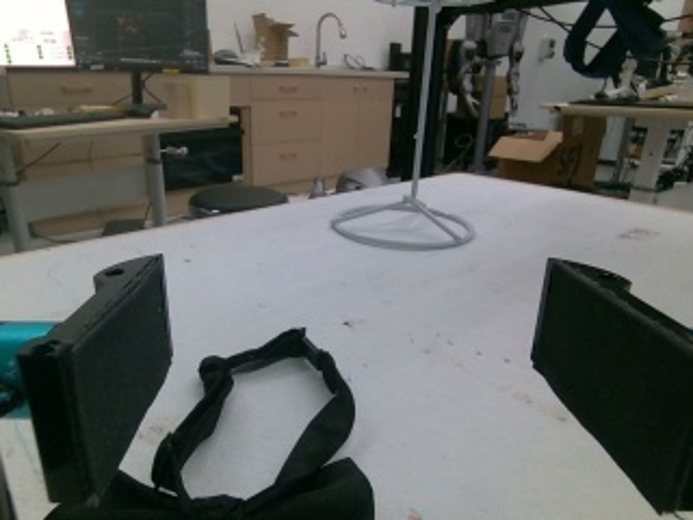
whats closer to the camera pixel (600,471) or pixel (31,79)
pixel (600,471)

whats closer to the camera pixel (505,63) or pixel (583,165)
pixel (583,165)

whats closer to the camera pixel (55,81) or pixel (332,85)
pixel (55,81)

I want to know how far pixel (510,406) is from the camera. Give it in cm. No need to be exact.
roughly 22 cm

